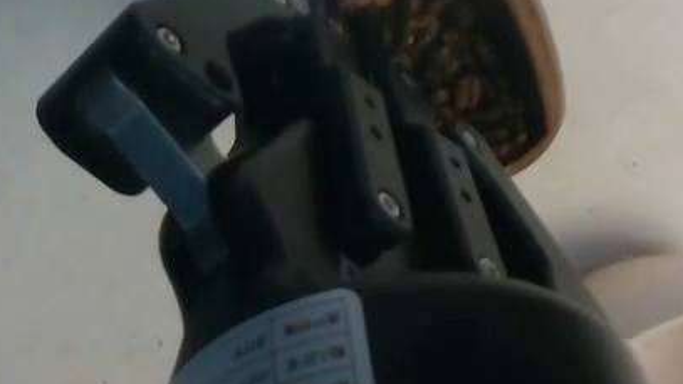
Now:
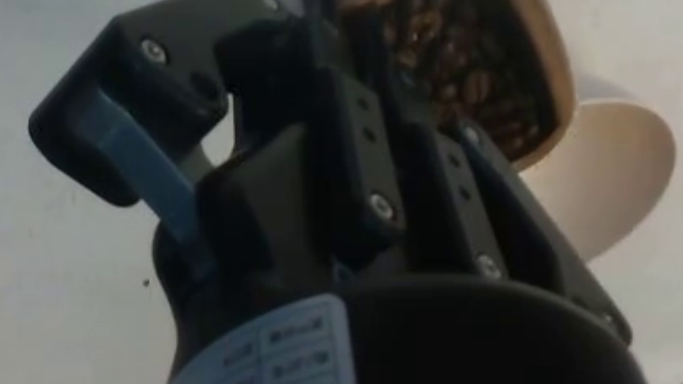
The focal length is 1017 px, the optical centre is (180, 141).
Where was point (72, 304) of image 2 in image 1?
out of view
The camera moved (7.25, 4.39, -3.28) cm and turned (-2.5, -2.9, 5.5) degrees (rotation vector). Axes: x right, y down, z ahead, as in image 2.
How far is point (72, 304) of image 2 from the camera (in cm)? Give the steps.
In image 1: out of view, so can't triangulate
Depth by eye: about 53.2 cm
